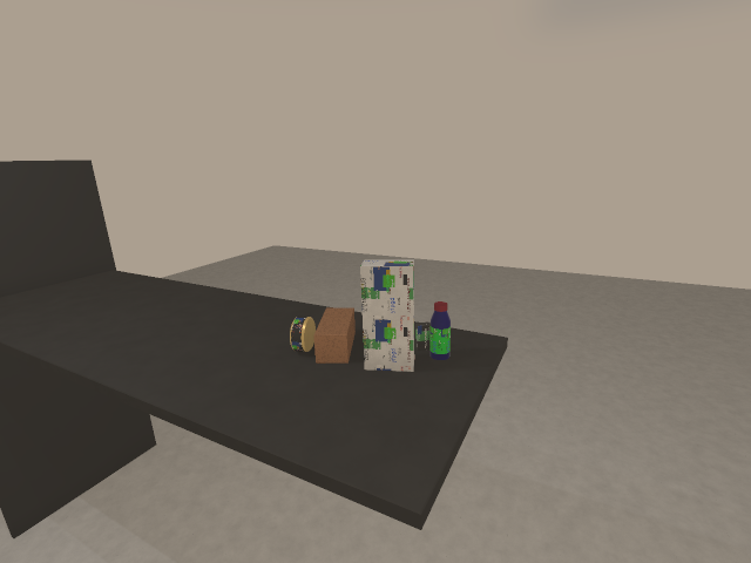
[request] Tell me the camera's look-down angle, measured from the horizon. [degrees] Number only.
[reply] 17
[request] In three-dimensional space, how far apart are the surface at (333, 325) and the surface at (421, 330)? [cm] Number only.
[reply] 21
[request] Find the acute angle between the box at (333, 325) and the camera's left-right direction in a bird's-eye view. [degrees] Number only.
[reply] 88
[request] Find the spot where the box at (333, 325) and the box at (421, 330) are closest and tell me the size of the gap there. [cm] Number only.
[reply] 15
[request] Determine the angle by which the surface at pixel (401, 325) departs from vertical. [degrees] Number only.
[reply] 0
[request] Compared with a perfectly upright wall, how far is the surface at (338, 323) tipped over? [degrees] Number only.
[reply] 90
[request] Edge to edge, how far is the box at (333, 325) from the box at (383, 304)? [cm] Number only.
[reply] 4
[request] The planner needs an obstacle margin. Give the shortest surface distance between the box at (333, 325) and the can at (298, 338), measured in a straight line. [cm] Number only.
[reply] 2
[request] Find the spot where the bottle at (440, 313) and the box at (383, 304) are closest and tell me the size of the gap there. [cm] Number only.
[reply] 4
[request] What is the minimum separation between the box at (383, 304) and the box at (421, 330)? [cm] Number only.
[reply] 4
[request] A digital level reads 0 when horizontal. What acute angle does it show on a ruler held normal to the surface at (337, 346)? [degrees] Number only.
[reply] 0
